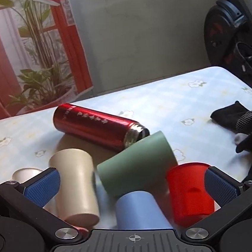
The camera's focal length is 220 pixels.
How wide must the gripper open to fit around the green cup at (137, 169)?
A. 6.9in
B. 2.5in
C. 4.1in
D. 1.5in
B
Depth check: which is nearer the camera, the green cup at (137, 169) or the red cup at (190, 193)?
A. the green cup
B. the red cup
B
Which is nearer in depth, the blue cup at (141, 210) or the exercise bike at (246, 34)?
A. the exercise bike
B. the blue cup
B
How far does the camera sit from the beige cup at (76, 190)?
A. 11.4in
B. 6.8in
A
